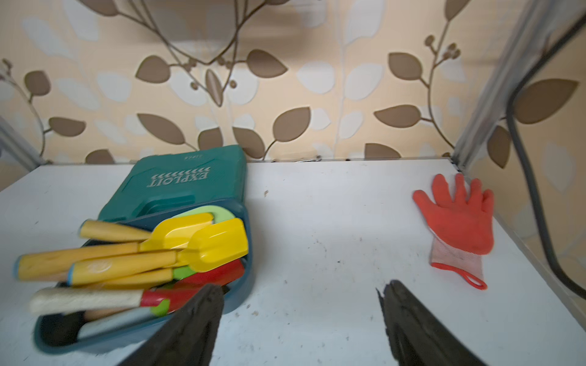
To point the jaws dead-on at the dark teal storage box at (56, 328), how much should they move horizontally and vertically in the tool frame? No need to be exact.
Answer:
Shift 29 cm left and 17 cm down.
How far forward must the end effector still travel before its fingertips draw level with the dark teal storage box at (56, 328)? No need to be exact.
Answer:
8 cm from the fingertips.
